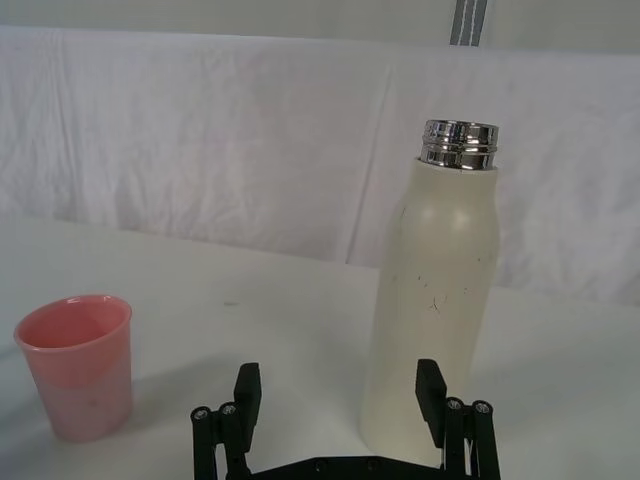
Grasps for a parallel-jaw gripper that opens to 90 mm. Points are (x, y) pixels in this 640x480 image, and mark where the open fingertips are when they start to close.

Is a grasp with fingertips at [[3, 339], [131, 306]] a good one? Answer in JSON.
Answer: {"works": false, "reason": "misses"}

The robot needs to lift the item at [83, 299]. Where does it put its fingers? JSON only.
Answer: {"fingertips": [[1, 376], [149, 336]]}

